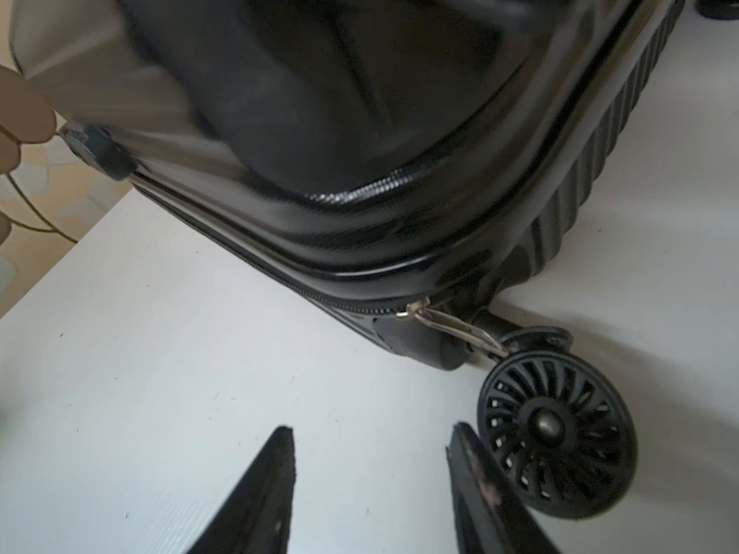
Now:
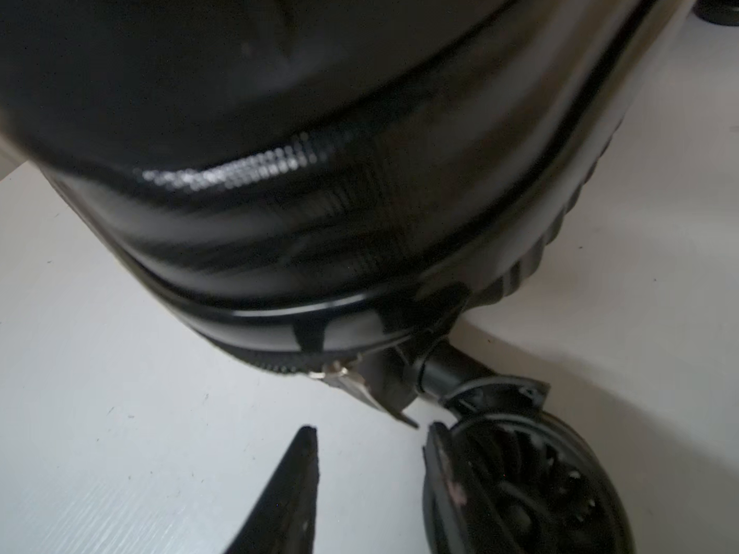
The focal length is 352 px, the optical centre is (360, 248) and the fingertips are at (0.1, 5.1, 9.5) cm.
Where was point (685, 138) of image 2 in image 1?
[693, 130]
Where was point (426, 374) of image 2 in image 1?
[473, 333]
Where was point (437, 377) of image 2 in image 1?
[482, 334]
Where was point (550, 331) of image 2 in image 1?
[577, 303]
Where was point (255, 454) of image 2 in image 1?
[337, 418]
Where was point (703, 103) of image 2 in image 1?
[708, 95]
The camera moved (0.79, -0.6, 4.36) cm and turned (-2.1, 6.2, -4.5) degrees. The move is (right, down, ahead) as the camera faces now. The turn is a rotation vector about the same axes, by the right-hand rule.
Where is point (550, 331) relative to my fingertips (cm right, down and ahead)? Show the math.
Same point in image 1: (577, 303)
Lens distortion: small
Without the rotation = (577, 303) rotated by (2.1, -6.2, 4.5) degrees = (522, 301)
Parallax in y = 301 - 331 = -30 px
Pixels from centre = 301 - 248 = 53 px
Depth = (focal length × move down - pixels from centre × move ahead) / parallax = (352 × (-0.6) - 53 × 4.36) / (-30) = (-211.2 - 231.08) / (-30) = -442.28 / (-30) = 14.7 cm
Right of the camera ≈ 7.9 cm
Down from the camera ≈ 3.3 cm
From the fingertips = (right, down, depth) - fingertips = (7.9, 3.3, 14.7) - (0.1, 5.1, 9.5) = (7.8, -1.8, 5.2) cm
Between the fingers? no
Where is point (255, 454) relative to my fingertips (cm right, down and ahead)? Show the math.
Same point in image 1: (337, 418)
Lens distortion: small
Without the rotation = (337, 418) rotated by (2.1, -6.2, 4.5) degrees = (286, 401)
Parallax in y = 401 - 454 = -53 px
Pixels from centre = 401 - 248 = 153 px
Depth = (focal length × move down - pixels from centre × move ahead) / parallax = (352 × (-0.6) - 153 × 4.36) / (-53) = (-211.2 - 667.08) / (-53) = -878.28 / (-53) = 16.6 cm
Right of the camera ≈ -5.0 cm
Down from the camera ≈ 9.1 cm
From the fingertips = (right, down, depth) - fingertips = (-5.0, 9.1, 16.6) - (0.1, 5.1, 9.5) = (-5.1, 4.0, 7.1) cm
Between the fingers? no
